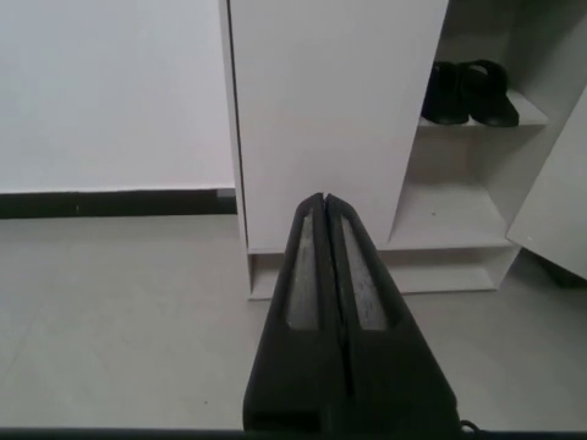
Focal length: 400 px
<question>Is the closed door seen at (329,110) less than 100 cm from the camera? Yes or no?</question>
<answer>yes</answer>
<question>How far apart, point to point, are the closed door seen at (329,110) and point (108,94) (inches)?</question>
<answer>approx. 20.1 in</answer>
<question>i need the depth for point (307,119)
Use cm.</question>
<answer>approx. 55.4 cm</answer>
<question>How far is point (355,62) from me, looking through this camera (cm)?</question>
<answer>approx. 51.1 cm</answer>
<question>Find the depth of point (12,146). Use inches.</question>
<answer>approx. 34.3 in</answer>
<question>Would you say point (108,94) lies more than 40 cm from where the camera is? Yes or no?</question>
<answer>yes</answer>
